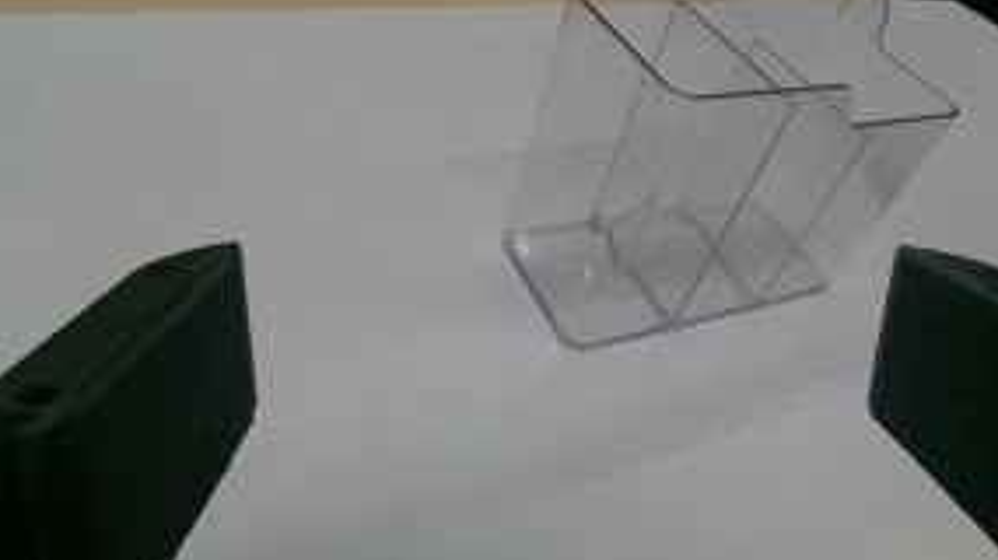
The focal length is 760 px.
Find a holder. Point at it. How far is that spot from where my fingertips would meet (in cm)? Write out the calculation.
Where the fingertips would meet: at (580, 327), depth: about 11.4 cm
Holder: at (740, 127), depth: about 20.1 cm
Forward = object depth - fingertip depth = 20.1 - 11.4 = 8.7 cm
Right of the fingertips: about 5.0 cm
Down from the fingertips: about -4.7 cm
Straight-line distance = sqrt(forward^2 + right^2 + down^2) = sqrt(8.7^2 + 5.0^2 + (-4.7)^2) = 11.1 cm
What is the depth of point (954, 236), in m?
0.355
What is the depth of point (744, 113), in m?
0.197
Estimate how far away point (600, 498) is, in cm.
21.9
